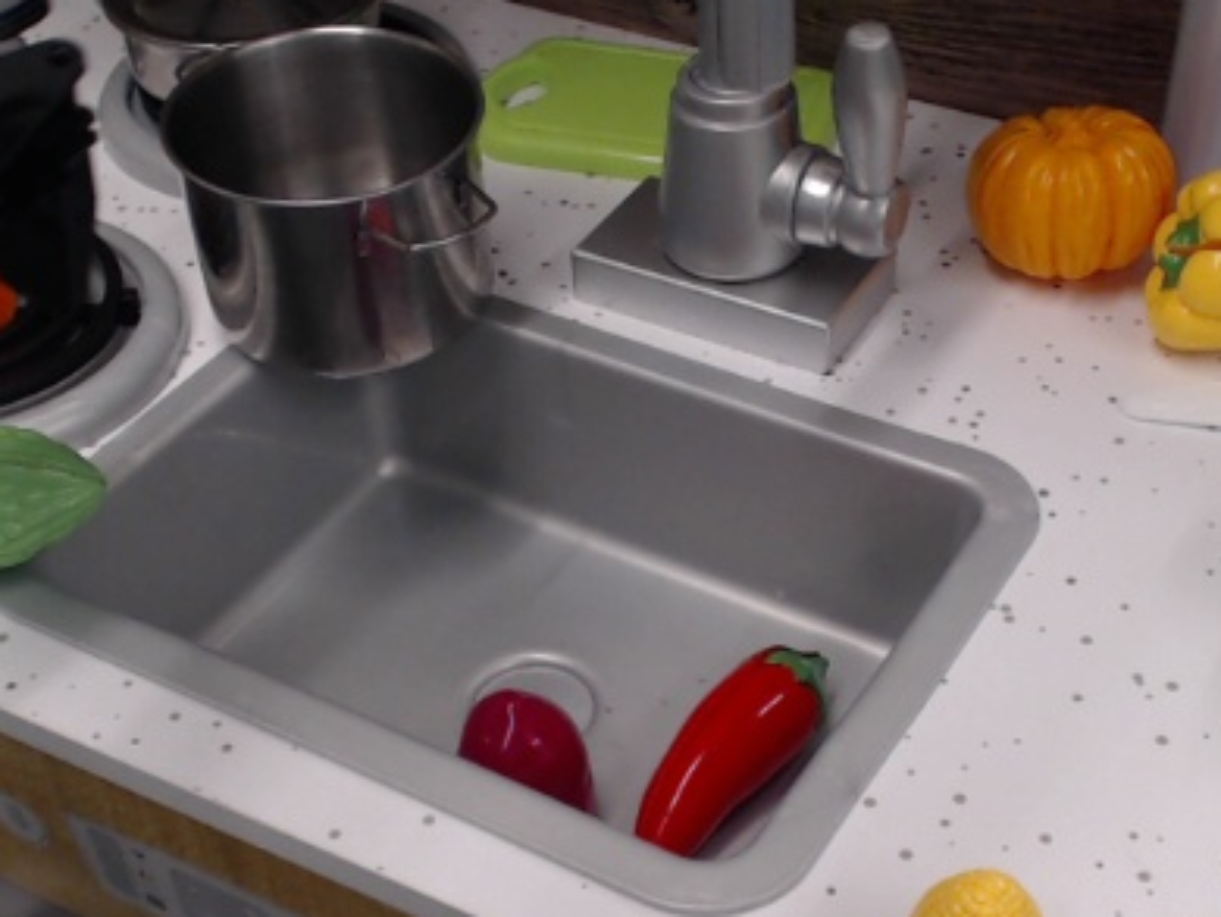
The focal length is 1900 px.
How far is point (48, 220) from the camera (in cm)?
47.8
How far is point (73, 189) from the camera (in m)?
0.467
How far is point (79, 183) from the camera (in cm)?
46.8
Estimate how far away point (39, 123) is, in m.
0.450
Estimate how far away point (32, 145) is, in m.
0.463
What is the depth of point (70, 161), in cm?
46.2
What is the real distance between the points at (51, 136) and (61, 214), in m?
0.019
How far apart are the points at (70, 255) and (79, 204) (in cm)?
1.6
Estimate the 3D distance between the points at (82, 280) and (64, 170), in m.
0.039
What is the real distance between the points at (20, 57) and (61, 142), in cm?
2.1
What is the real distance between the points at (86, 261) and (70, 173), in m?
0.033
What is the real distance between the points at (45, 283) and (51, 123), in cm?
5.3
